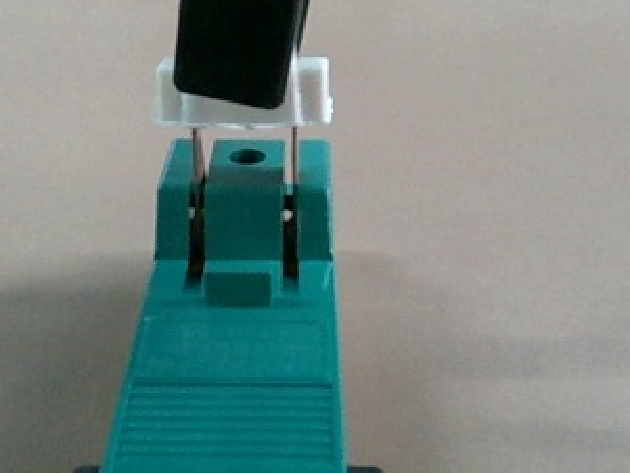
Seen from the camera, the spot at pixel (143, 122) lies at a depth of 32.9 cm.
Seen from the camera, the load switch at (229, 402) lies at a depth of 15.2 cm.
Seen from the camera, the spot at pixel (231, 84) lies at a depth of 16.8 cm.
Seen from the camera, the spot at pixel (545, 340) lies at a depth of 21.6 cm.
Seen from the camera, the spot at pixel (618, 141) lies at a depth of 31.9 cm.
